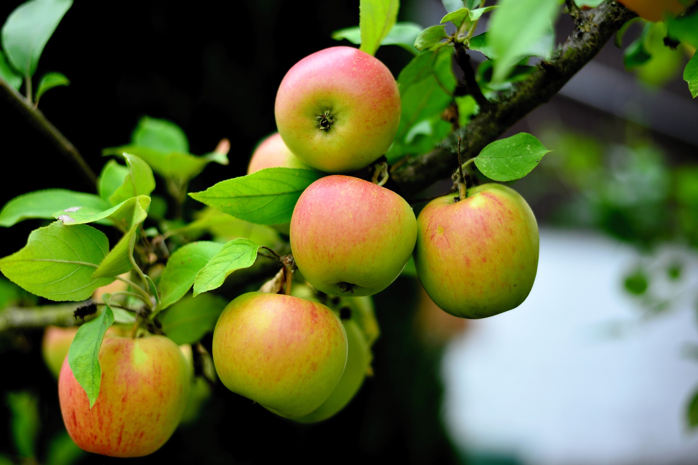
object length the green leaf near [260, 194] (cm) = 7
the green leaf near [260, 194] z distance from camera (cm) = 33
the yellow-green apple near [280, 350] physical width (cm) = 7
the red-striped apple near [477, 251] - width (cm) = 7
estimated 3D distance, the yellow-green apple near [280, 350] to the red-striped apple near [477, 251] (cm) = 11
